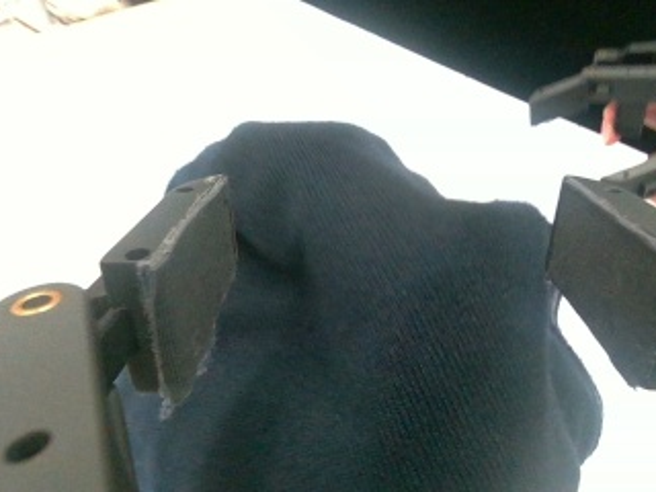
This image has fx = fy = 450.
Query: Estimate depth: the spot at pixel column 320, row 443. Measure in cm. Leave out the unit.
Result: 10.8
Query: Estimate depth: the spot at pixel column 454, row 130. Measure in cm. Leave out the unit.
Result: 39.2
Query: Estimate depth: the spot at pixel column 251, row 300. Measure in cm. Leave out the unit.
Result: 14.1
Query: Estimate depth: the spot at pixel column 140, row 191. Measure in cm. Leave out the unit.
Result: 29.5
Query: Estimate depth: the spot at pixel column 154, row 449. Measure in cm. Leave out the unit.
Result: 13.3
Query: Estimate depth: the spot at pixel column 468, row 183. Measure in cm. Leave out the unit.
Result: 34.6
